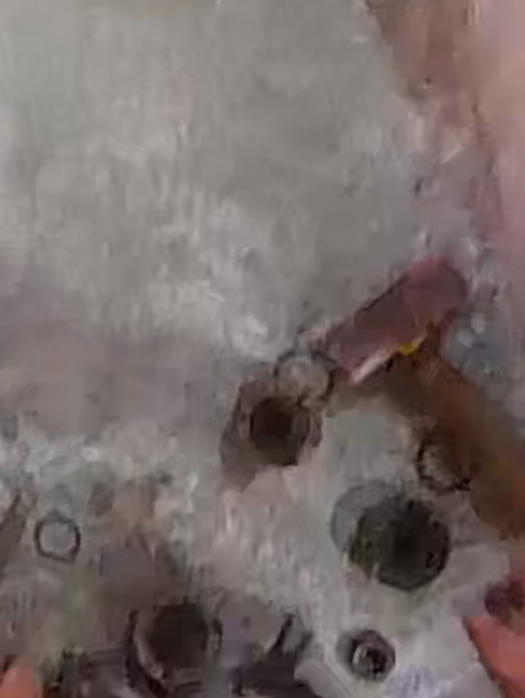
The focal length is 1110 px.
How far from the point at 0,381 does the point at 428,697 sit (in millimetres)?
398

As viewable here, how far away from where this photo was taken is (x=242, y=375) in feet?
2.754

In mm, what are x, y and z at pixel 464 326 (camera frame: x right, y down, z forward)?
(154, -17, 852)

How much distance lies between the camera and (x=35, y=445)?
82.7 centimetres

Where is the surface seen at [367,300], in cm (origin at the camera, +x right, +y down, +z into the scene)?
(8.0, -3.7, 85.0)

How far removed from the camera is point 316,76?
2.794 feet

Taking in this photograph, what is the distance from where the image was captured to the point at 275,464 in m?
0.841

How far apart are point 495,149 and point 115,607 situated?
0.448 m

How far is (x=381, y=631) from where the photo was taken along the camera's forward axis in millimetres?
846

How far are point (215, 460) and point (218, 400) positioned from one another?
0.045m

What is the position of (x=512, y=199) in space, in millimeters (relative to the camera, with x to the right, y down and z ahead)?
(191, -114, 851)

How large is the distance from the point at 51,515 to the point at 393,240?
331mm

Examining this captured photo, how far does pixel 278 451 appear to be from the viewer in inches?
33.11

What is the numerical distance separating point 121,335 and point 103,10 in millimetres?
244

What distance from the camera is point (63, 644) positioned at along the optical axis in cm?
81.0

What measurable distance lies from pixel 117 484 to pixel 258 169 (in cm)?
26.1

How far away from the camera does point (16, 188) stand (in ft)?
2.720

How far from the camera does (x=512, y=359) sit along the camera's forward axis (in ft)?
2.855
